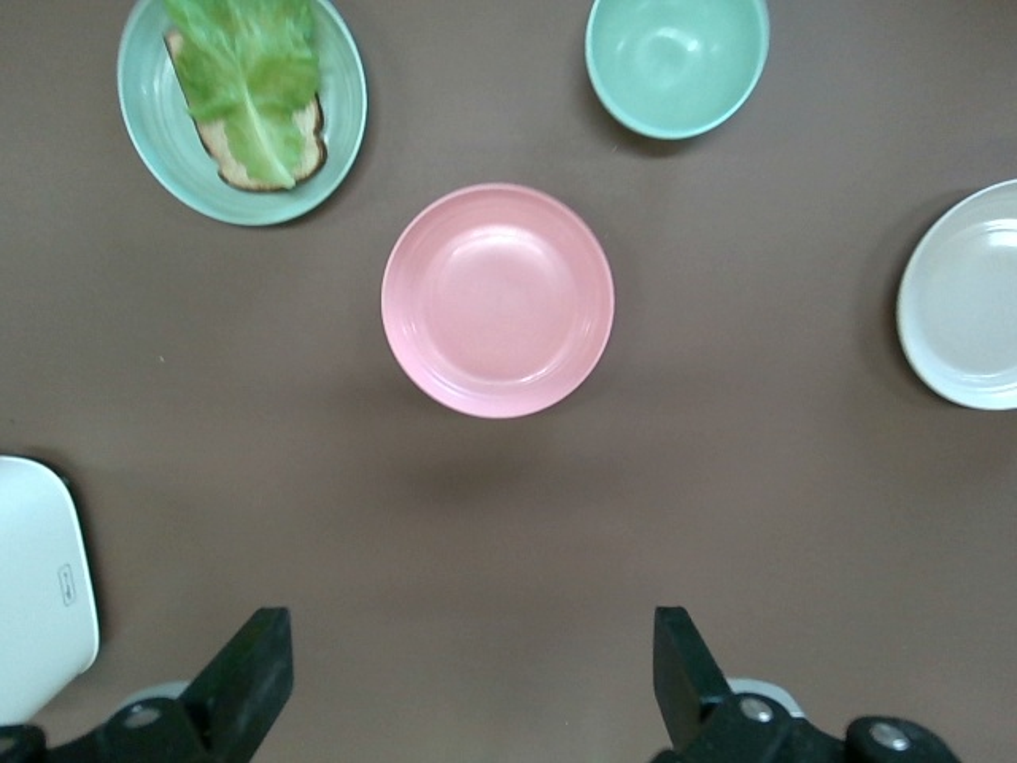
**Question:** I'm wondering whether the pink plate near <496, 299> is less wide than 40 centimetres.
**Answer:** yes

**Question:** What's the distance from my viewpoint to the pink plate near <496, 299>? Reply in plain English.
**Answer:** From the lens, the pink plate near <496, 299> is about 54.6 centimetres away.

